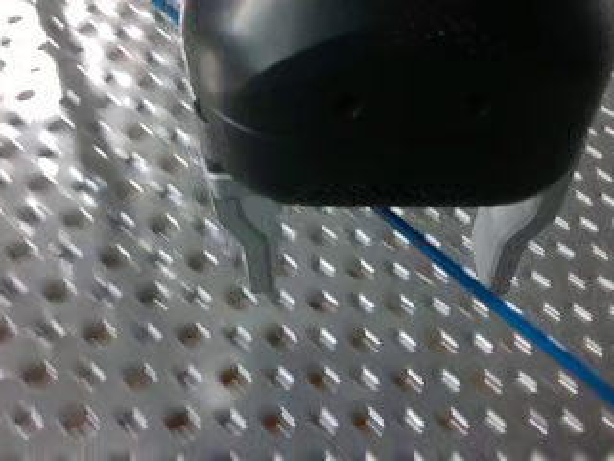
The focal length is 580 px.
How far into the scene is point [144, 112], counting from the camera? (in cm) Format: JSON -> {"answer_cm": 23.7}
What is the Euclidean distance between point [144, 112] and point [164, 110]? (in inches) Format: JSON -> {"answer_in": 0.3}
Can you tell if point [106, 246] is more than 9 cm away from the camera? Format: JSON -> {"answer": true}
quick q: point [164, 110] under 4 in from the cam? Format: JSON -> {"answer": false}
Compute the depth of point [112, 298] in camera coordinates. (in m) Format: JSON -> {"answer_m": 0.192}
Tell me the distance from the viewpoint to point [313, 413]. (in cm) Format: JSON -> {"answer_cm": 18.1}
